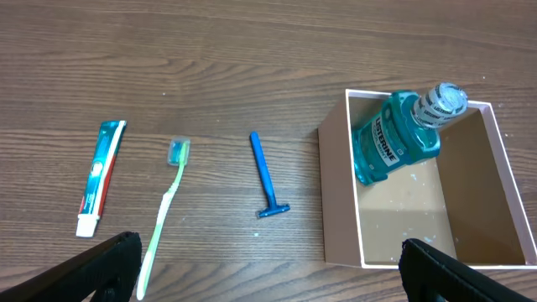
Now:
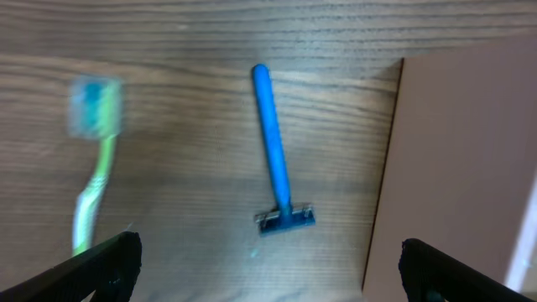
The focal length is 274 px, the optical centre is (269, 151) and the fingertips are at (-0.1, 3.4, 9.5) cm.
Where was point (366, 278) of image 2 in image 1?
[325, 251]
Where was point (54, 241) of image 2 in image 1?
[144, 225]
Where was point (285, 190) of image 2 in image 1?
[271, 189]
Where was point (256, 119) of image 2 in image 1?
[253, 158]
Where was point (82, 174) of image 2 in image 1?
[165, 186]
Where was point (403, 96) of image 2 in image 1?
[320, 141]
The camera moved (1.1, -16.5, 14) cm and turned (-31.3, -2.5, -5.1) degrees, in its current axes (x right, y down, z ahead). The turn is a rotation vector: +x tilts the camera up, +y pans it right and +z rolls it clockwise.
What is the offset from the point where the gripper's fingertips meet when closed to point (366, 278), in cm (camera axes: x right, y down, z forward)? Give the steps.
In image 1: (325, 251)
Lens distortion: small
With the camera's turn undone = (325, 251) rotated by (31.3, 2.5, 5.1) degrees = (333, 102)
Shift in y = 102 - 278 = -176 px
Pixels from centre = 102 - 151 = -49 px
Depth = (focal length * move down - pixels from centre * move ahead) / shift = (274 * (-16.5) - (-49) * 14) / (-176) = (-4521 - (-686)) / (-176) = -3835 / (-176) = 21.8 cm
Right of the camera = (x - centre x) * depth / focal length = (366 - 269) * 21.8 / 274 = 7.7 cm
Down from the camera = (y - centre y) * depth / focal length = (278 - 151) * 21.8 / 274 = 10.1 cm
Offset = (right, down, depth) - fingertips = (7.7, 10.1, 21.8) - (-0.1, 3.4, 9.5) = (7.8, 6.7, 12.3) cm
Would closing now pinch that exact spot? no
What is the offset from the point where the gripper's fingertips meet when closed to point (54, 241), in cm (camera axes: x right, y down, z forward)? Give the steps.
In image 1: (144, 225)
Lens distortion: small
With the camera's turn undone = (144, 225) rotated by (31.3, 2.5, 5.1) degrees = (157, 61)
Shift in y = 61 - 241 = -180 px
Pixels from centre = 61 - 151 = -90 px
Depth = (focal length * move down - pixels from centre * move ahead) / shift = (274 * (-16.5) - (-90) * 14) / (-180) = (-4521 - (-1260)) / (-180) = -3261 / (-180) = 18.1 cm
Right of the camera ~ -14.4 cm
Down from the camera ~ 6.0 cm
Offset = (right, down, depth) - fingertips = (-14.4, 6.0, 18.1) - (-0.1, 3.4, 9.5) = (-14.3, 2.6, 8.6) cm
Would closing now pinch that exact spot? no
